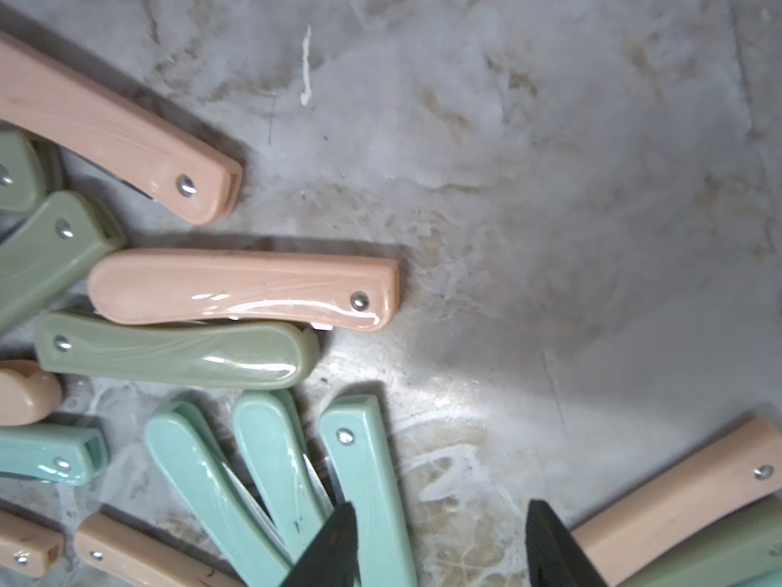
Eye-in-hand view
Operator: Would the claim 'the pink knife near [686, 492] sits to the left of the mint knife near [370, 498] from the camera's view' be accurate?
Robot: No
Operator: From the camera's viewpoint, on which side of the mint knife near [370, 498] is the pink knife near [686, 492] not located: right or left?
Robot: Left
